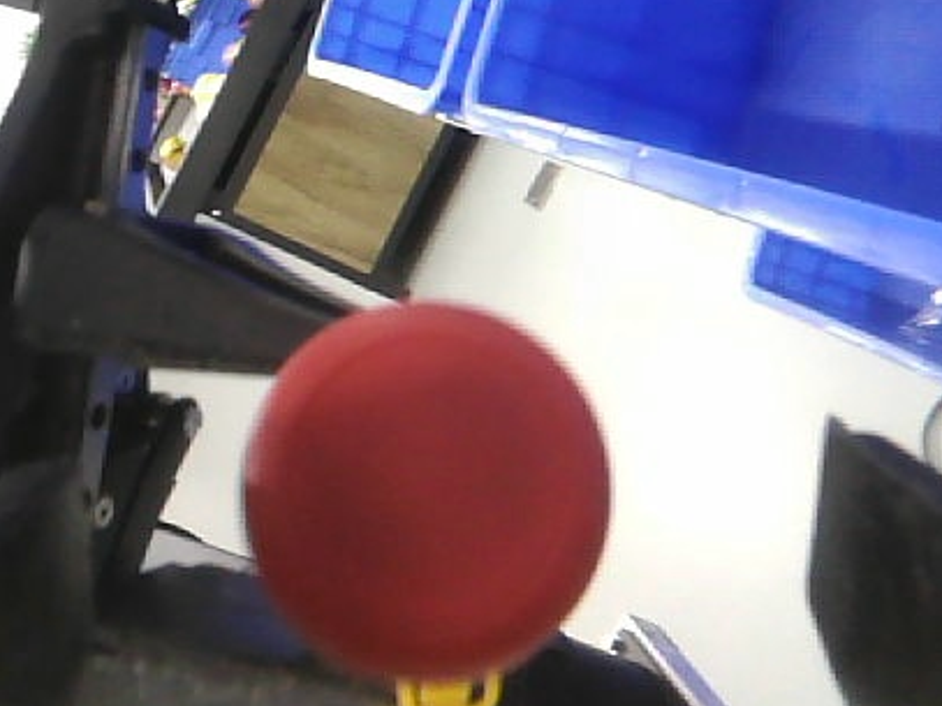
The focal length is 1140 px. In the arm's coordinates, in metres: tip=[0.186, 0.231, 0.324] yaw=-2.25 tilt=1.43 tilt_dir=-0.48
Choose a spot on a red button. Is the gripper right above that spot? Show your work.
Red button: at (427, 475)
Going straight down, the gripper lands at: (457, 531)
Error right in the picture ≈ 0.008 m (measured in the arm's xy plane; from this camera angle, the point appears left of the landing spot)
Error up in the picture ≈ -0.002 m
Picture right, in the arm's axes = (cos(yaw), sin(yaw)) = (cos(-2.25), sin(-2.25)) = (-0.628, -0.778)
Picture up, in the arm's axes = (-sin(yaw), cos(yaw)) = (0.778, -0.628)
Move = error right * picture right + error up * picture up = 0.008 * (-0.628, -0.778) + (-0.002) * (0.778, -0.628) = (-0.007, -0.005) m
New position = tip + move = (0.186, 0.231) + (-0.007, -0.005) = (0.179, 0.226) m
Length of the move = sqrt((-0.007)^2 + (-0.005)^2) = 0.009 m
Lined up (within 0.02 m)? 0.009 < 0.02, so yes
